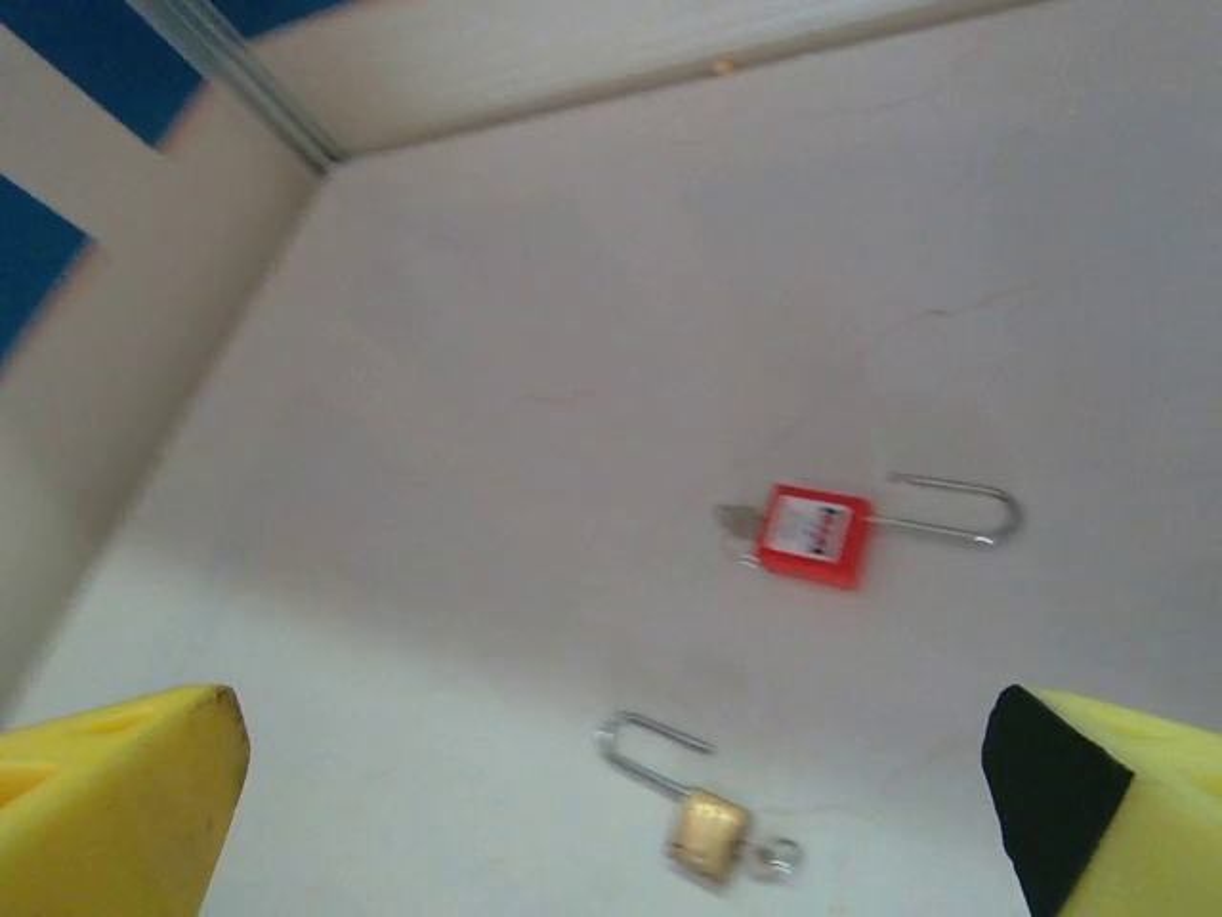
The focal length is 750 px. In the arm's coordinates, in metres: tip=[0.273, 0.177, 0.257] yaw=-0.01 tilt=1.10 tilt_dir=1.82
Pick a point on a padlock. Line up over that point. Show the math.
Padlock: at (812, 533)
Spot straight below the gripper: (910, 869)
Offset right in the picture ≈ -0.013 m
Offset up in the picture ≈ 0.132 m
Picture right, in the arm's axes = (cos(yaw), sin(yaw)) = (cos(-0.01), sin(-0.01)) = (1.000, -0.010)
Picture up, in the arm's axes = (-sin(yaw), cos(yaw)) = (0.010, 1.000)
Move = offset right · picture right + offset up · picture up = -0.013 · (1.000, -0.010) + 0.132 · (0.010, 1.000) = (-0.012, 0.132) m
Goal = tip + move = (0.273, 0.177) + (-0.012, 0.132) = (0.261, 0.309) m
Length of the move = √((-0.012)² + 0.132²) = 0.133 m
Lined up to begin with (within 0.02 m)? 0.133 ≥ 0.02, so no
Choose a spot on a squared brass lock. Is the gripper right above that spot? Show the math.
Squared brass lock: at (711, 826)
Spot straight below the gripper: (910, 869)
Offset right in the picture ≈ -0.073 m
Offset up in the picture ≈ 0.017 m
Picture right, in the arm's axes = (cos(yaw), sin(yaw)) = (cos(-0.01), sin(-0.01)) = (1.000, -0.010)
Picture up, in the arm's axes = (-sin(yaw), cos(yaw)) = (0.010, 1.000)
Move = offset right · picture right + offset up · picture up = -0.073 · (1.000, -0.010) + 0.017 · (0.010, 1.000) = (-0.073, 0.018) m
Goal = tip + move = (0.273, 0.177) + (-0.073, 0.018) = (0.200, 0.195) m
Length of the move = √((-0.073)² + 0.018²) = 0.075 m
Lined up (within 0.02 m)? 0.075 ≥ 0.02, so no
